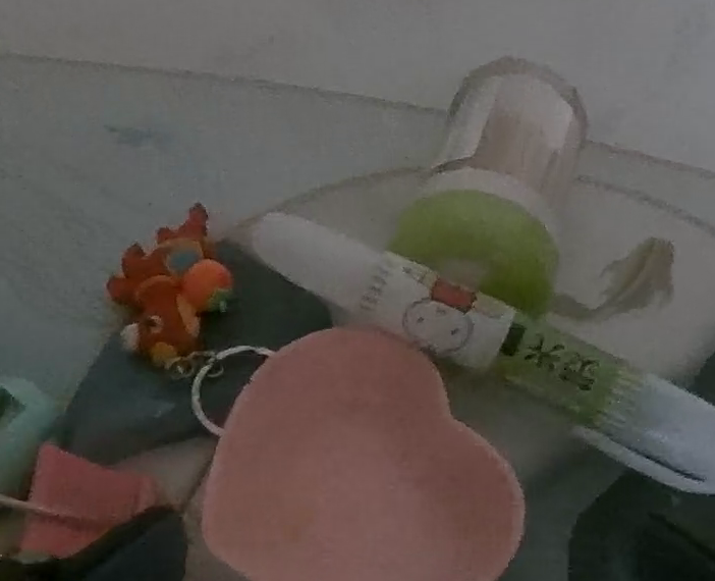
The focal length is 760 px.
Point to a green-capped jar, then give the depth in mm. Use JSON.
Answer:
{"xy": [500, 196], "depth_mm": 189}

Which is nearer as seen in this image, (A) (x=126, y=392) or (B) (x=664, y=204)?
(A) (x=126, y=392)

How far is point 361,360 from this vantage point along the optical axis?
0.181 metres

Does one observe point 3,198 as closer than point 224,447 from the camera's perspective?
No

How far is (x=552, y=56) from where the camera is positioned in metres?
0.302

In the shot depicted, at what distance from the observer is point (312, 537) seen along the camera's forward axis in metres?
0.158

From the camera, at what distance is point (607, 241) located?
0.234 meters

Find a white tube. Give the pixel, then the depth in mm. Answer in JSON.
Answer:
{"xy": [500, 347], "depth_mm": 176}

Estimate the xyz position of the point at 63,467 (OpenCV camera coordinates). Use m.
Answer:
(-0.071, 0.041, 0.169)

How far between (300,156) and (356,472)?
13.6cm

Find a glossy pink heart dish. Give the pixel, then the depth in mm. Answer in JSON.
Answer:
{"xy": [363, 485], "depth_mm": 164}

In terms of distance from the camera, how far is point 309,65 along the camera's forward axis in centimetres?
30.6

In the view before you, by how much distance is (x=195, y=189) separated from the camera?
10.30 inches

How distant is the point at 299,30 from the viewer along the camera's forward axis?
325 mm

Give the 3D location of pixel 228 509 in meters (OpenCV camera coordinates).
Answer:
(-0.029, 0.048, 0.162)

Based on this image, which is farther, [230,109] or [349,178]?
[230,109]

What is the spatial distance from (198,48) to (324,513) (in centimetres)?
23.4

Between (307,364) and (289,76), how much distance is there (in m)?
0.159

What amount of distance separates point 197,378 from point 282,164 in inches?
3.61

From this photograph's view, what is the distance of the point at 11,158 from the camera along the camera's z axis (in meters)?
0.286
